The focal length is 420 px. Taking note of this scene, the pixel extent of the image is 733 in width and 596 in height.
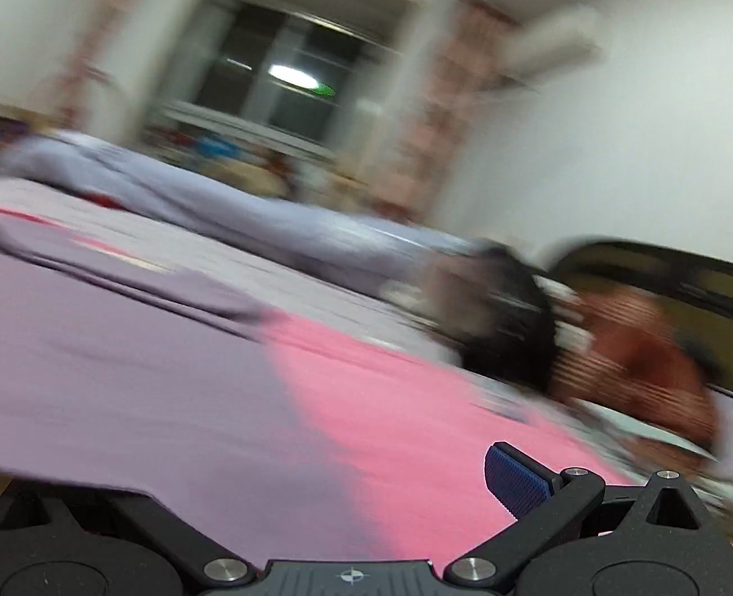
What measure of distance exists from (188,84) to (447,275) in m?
2.947

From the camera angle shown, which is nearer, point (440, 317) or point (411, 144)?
point (440, 317)

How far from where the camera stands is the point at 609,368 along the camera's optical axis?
0.691m

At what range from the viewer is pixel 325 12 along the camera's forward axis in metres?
2.842

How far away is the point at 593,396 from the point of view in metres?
0.684

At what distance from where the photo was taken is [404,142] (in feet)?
7.787

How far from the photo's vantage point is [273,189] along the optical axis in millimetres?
1870

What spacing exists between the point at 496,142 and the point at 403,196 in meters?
0.769

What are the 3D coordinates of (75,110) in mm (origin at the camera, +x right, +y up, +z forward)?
(-1740, 1216, 1951)

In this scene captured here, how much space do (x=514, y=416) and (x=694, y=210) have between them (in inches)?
49.70

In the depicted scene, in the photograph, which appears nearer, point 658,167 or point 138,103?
point 658,167

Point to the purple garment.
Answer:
(88, 364)

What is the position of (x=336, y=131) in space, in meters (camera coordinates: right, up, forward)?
(-0.231, 1.358, 3.248)

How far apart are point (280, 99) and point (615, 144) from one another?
251.6 cm

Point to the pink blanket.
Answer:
[398, 403]

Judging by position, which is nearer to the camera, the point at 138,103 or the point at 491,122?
the point at 138,103

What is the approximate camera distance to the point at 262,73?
300.6 centimetres

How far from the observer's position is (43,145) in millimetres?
873

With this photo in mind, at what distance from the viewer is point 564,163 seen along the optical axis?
1.871m
